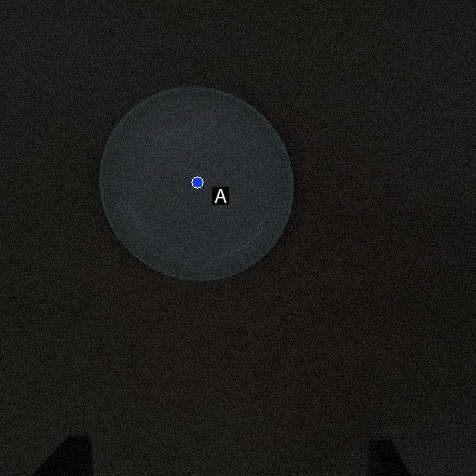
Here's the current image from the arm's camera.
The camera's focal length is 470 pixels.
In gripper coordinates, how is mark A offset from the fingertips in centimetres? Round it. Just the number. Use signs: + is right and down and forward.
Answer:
-6, -12, +35
